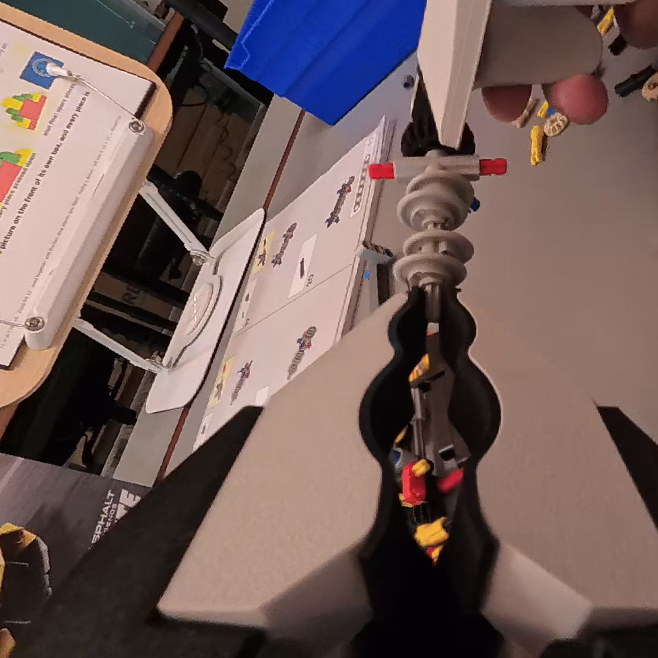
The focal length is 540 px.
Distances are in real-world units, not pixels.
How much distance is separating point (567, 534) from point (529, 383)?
0.035m

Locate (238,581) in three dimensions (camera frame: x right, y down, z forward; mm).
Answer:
(-10, 32, 69)

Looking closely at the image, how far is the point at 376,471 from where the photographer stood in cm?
8.2

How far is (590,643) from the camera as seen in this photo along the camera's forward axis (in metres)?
0.055

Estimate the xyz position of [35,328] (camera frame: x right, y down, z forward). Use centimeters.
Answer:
(-20.9, 0.4, 46.3)

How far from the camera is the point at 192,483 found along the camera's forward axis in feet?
0.280

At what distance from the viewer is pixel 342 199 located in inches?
16.89

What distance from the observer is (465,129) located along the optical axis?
14.7 cm

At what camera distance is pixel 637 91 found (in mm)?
211

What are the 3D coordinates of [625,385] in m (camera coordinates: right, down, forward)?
(0.097, 0.019, 0.158)

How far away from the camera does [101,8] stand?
437.0 centimetres

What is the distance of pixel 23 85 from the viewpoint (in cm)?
53.8

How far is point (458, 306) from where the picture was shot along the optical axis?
0.122 metres
